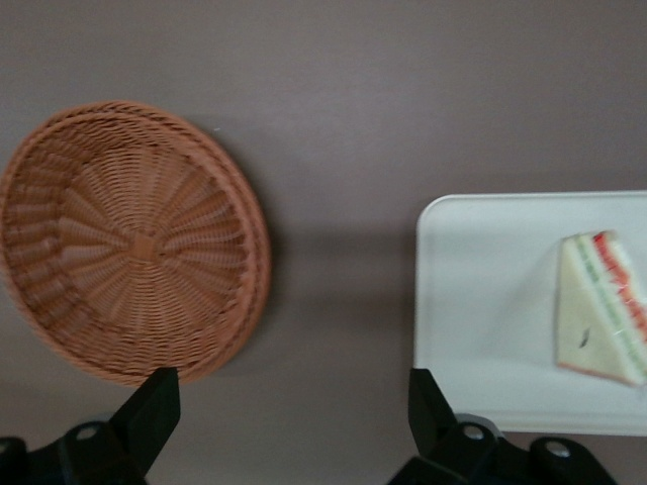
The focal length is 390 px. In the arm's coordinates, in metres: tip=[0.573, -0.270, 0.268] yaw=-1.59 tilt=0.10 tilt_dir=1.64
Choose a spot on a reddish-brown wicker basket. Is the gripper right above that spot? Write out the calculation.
Reddish-brown wicker basket: at (133, 232)
Going straight down, the gripper lands at: (338, 253)
Error right in the picture: about -0.222 m
Error up in the picture: about 0.024 m
Picture right, in the arm's axes = (cos(yaw), sin(yaw)) = (cos(-1.59), sin(-1.59)) = (-0.019, -1.000)
Picture up, in the arm's axes = (-sin(yaw), cos(yaw)) = (1.000, -0.019)
Move = error right * picture right + error up * picture up = -0.222 * (-0.019, -1.000) + 0.024 * (1.000, -0.019) = (0.028, 0.222) m
Target = tip + move = (0.573, -0.270) + (0.028, 0.222) = (0.601, -0.048) m
Distance to move = sqrt(0.028^2 + 0.222^2) = 0.224 m
Lined up (within 0.02 m)? 0.224 >= 0.02, so no
